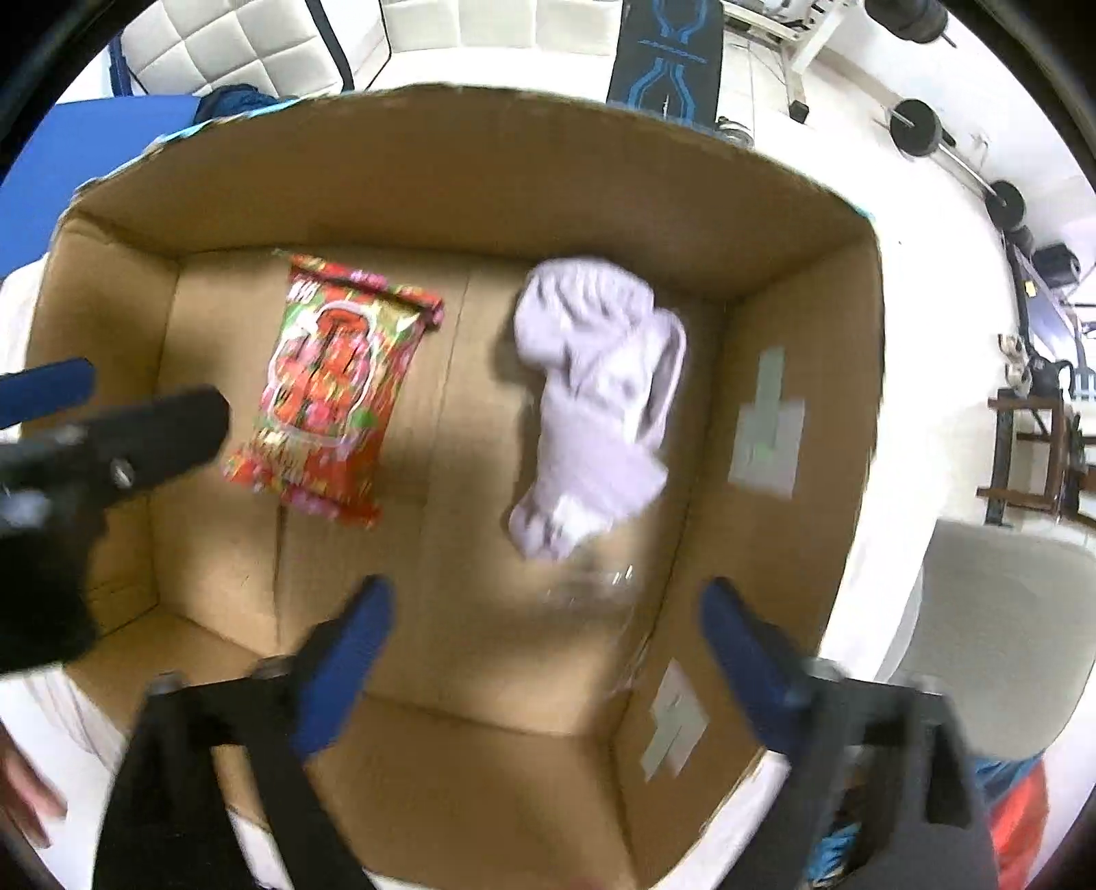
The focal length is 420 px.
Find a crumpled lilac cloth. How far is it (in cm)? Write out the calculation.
Position in the image: (603, 397)
Edge pixels: (595, 536), (602, 260)
Size in pixels = √((602 − 595)² + (536 − 260)²) = 276 px
Physical size ≈ 9.9 cm
Distance = focal length × physical size / size in pixels = 420 × 9.9 / 276 = 15.1 cm
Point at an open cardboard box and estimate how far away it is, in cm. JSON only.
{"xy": [809, 328], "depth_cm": 10.8}
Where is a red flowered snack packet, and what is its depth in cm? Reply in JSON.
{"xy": [329, 383], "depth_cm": 15.8}
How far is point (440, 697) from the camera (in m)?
0.198
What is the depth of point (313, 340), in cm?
15.4
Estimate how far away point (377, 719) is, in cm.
17.6
